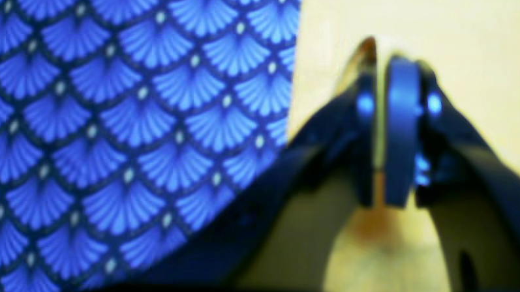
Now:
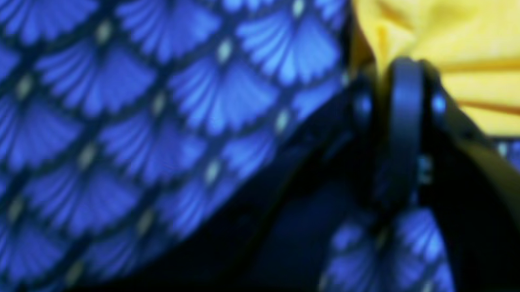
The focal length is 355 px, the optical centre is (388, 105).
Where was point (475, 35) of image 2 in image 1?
out of view
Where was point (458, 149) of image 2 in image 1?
on the gripper
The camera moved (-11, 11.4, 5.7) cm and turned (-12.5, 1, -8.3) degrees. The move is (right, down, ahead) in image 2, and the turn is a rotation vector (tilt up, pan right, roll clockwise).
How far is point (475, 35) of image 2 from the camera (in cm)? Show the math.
Same point in image 1: out of view, so can't triangulate
Depth ≈ 12.5 cm
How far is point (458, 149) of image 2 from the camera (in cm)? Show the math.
Same point in image 1: it moves with the camera, so can't triangulate
Depth ≈ 8.3 cm
